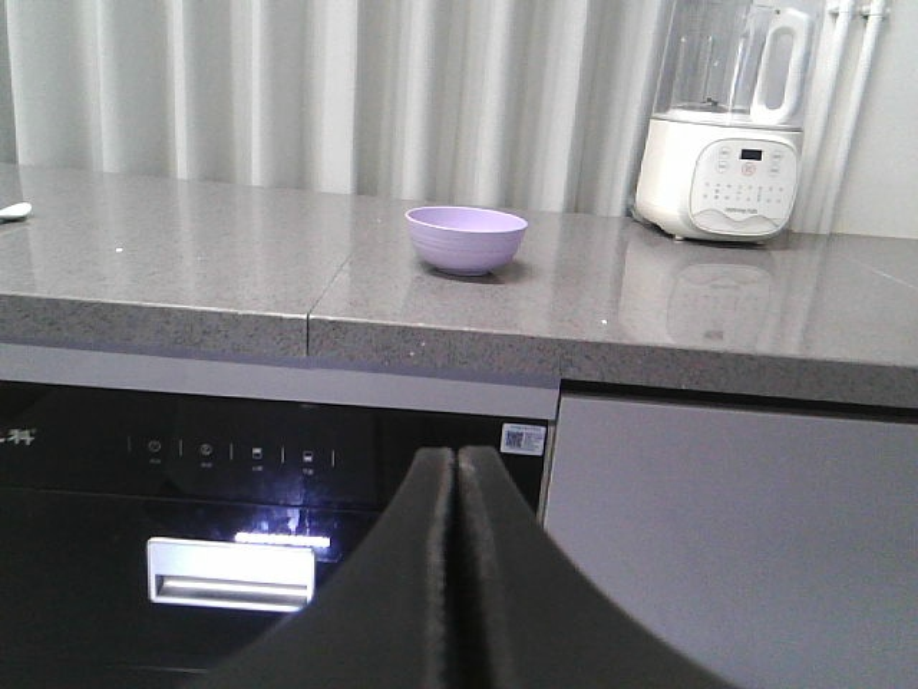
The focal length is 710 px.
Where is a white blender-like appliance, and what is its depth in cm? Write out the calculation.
Location: (725, 135)
Edges: (654, 107), (800, 126)
Span in the image = sqrt((800 - 654)^2 + (126 - 107)^2) = 147 px
Real span ≈ 21.4 cm
Depth = focal length * real span / span in the image = 710 * 21.4 / 147 = 103.4 cm
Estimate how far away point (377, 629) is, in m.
0.067
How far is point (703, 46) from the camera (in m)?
1.076
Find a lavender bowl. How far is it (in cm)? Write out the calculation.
Location: (464, 240)
Edges: (412, 241), (521, 241)
Span in the image = 521 - 412 = 109 px
Real span ≈ 11.5 cm
Depth = focal length * real span / span in the image = 710 * 11.5 / 109 = 74.9 cm
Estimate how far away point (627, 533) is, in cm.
69.2
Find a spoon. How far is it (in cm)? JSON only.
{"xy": [23, 211], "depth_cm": 84.8}
